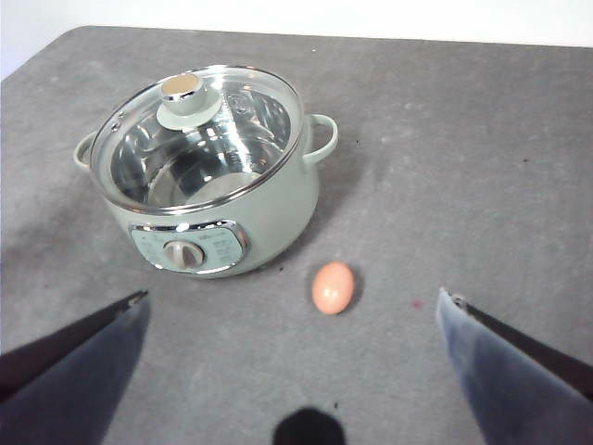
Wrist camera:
Query: Would the knob seen at (183, 254) mostly fit inside a crop of the image's left half?
Result: yes
Query: If you stuck a marker halfway between the egg seen at (332, 289) and the knob seen at (183, 254), which side of the marker would the egg seen at (332, 289) be on, right or left?
Result: right
Query: Would a leftward swipe starting at the lid seen at (207, 133), as seen by the camera, head toward the egg seen at (332, 289)?
Result: no
Query: Which vertical rule-of-thirds line is the pot seen at (202, 166) farther from: left or right?
Result: right
Query: If a slot were just wide enough for the knob seen at (183, 254) to pass through, could the lid seen at (207, 133) pass through it too?
Result: no
Query: Standing equally far from each, which of the lid seen at (207, 133) or the knob seen at (183, 254) would call for the longer focal length to fill the shot?
Result: the knob
